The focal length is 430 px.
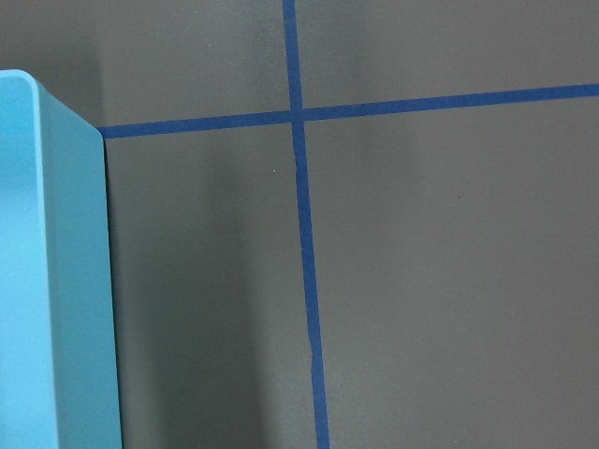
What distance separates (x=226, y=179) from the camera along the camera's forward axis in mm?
365

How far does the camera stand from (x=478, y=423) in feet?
1.163

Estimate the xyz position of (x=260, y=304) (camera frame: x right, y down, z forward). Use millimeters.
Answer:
(-33, 68, 361)

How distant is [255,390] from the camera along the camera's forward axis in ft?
1.179

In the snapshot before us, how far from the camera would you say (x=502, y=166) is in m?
0.361

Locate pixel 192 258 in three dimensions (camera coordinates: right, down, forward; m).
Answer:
(-0.090, 0.030, 0.364)

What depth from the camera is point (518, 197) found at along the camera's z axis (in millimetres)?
359

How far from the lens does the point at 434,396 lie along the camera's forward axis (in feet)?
1.168

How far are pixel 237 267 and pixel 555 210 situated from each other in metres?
0.269

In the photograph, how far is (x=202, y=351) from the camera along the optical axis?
36.1 cm

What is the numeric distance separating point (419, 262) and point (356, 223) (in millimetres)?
62

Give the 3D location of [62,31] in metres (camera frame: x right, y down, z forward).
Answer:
(-0.206, -0.166, 0.373)

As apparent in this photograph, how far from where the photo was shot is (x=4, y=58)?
1.226 feet

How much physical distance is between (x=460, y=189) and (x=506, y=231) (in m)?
0.051

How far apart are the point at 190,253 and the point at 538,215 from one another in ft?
0.960

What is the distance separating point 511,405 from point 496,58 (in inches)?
11.40

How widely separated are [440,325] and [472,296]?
0.036 m

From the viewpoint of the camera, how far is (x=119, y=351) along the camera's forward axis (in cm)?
36.3
